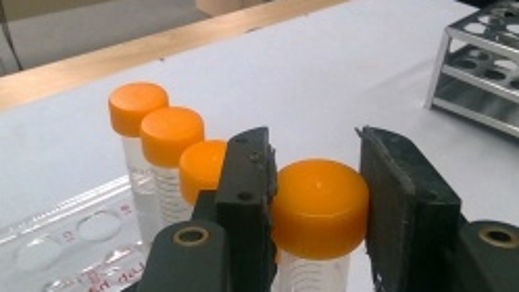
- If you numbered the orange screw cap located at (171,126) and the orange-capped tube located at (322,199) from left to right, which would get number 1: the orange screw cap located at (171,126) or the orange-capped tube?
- The orange screw cap
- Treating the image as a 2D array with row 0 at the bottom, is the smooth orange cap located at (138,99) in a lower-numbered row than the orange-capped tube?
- No
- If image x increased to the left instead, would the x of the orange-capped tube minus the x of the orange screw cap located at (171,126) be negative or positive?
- Negative
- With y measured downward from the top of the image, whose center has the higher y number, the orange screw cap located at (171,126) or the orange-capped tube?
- The orange-capped tube
